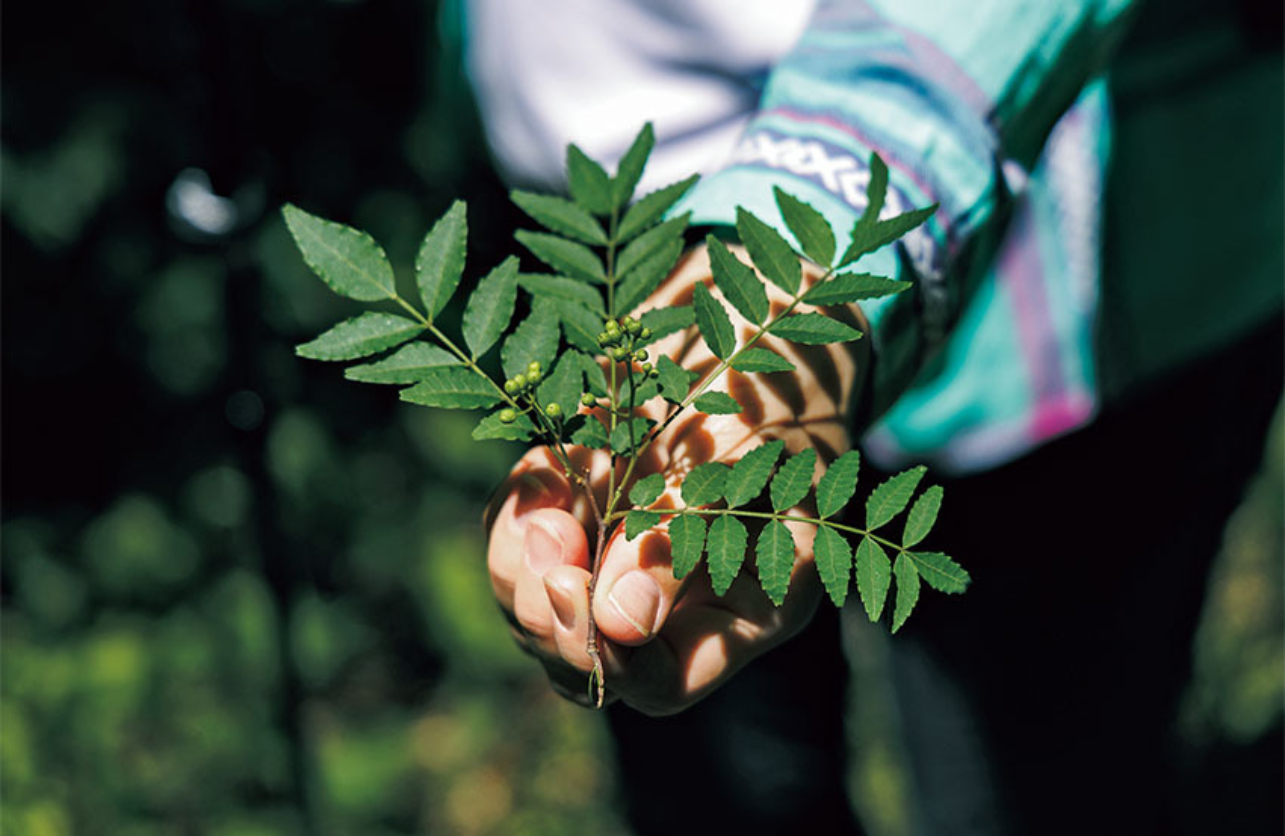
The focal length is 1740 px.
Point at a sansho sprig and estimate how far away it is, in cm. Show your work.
Position in the image: (614, 372)
Opposite edges: (287, 209), (965, 572)
Span in the image = √((965 - 287)² + (572 - 209)²) = 769 px
Physical span ≈ 18.3 cm
Distance = focal length × physical span / span in the image = 1740 × 18.3 / 769 = 41.4 cm
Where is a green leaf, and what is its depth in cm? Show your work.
Position in the image: (360, 337)
Opposite edges: (295, 352), (422, 325)
Span in the image = √((422 - 295)² + (352 - 325)²) = 130 px
Physical span ≈ 3.0 cm
Distance = focal length × physical span / span in the image = 1740 × 3.0 / 130 = 40.2 cm
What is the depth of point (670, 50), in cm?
55.3
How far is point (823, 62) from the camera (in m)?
0.480
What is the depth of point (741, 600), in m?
0.438
